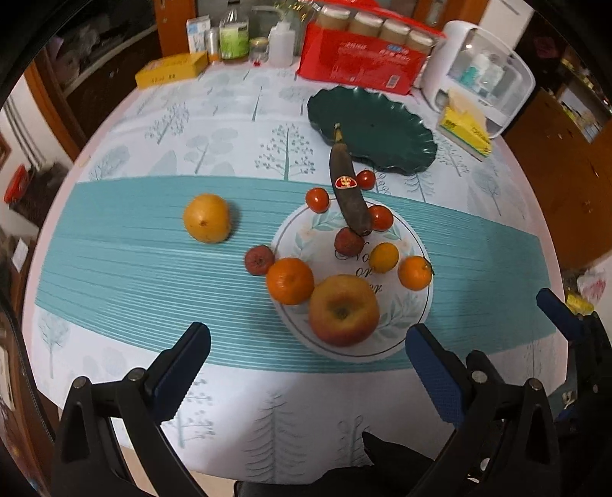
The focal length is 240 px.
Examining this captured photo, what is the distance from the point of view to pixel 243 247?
0.257 m

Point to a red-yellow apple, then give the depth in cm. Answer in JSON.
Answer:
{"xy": [342, 310], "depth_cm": 19.5}

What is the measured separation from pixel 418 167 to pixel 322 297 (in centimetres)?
26.0

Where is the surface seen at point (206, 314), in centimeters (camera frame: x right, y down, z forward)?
(-10.2, 5.7, 22.6)

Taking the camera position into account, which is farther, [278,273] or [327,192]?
[327,192]

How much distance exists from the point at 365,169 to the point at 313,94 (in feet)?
0.739

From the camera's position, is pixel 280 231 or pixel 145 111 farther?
pixel 145 111

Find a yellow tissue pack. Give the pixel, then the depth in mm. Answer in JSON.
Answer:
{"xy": [465, 127], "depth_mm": 360}

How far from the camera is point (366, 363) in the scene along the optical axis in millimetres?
227

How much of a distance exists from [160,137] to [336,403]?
467mm

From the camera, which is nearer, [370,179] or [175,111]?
[370,179]

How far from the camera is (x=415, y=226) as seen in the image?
0.977 feet

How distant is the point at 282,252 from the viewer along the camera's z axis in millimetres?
261

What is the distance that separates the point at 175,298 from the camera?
22.7cm

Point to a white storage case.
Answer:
(482, 72)

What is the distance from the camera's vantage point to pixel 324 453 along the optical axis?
0.184m

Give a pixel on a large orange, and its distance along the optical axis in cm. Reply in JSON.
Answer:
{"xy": [206, 218], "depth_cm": 21.7}

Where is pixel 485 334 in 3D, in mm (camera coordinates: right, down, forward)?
(260, 108, 252)

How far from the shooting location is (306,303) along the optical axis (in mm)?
243

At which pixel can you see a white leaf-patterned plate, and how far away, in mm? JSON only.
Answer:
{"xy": [402, 325], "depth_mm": 246}

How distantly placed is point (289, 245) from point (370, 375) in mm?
170

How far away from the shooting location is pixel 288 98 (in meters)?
0.375

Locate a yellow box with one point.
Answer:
(172, 68)
